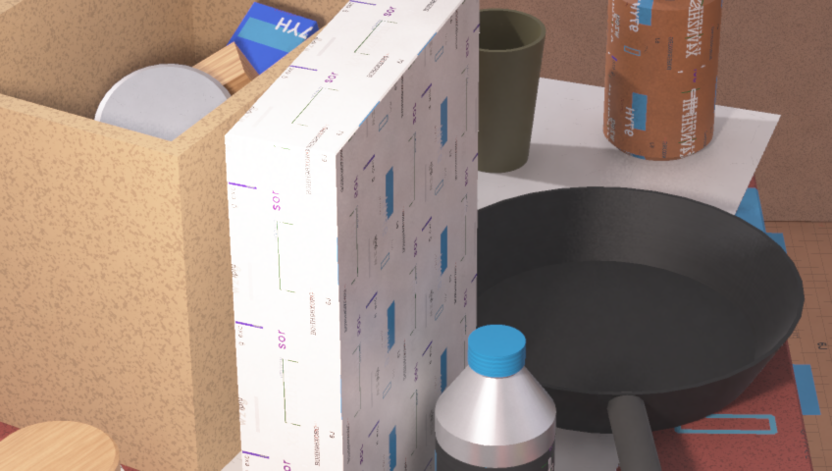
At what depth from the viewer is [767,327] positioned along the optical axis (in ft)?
4.837

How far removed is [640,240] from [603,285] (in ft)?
0.145

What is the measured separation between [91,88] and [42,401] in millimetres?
218

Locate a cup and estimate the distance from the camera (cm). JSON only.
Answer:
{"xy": [507, 86], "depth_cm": 163.1}

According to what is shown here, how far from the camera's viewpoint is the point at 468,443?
123.2 cm

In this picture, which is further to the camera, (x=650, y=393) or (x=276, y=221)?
(x=650, y=393)

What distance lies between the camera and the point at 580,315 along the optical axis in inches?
59.41

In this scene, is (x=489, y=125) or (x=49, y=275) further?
(x=489, y=125)

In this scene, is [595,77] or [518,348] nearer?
[518,348]

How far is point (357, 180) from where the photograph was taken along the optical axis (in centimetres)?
110.2

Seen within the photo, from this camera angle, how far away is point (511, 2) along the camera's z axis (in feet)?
9.789

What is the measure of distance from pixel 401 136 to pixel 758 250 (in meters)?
0.430

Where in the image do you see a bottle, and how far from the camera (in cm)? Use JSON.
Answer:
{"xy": [494, 410], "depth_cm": 122.8}

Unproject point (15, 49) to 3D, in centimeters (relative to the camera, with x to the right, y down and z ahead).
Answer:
(-23.9, -11.1, 141.6)

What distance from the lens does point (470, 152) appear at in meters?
1.263

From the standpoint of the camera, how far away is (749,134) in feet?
5.643

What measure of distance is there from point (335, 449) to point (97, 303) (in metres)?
0.234

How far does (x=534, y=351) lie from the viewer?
147.4 centimetres

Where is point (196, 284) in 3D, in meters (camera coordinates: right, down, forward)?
(-0.120, 0.027, 1.298)
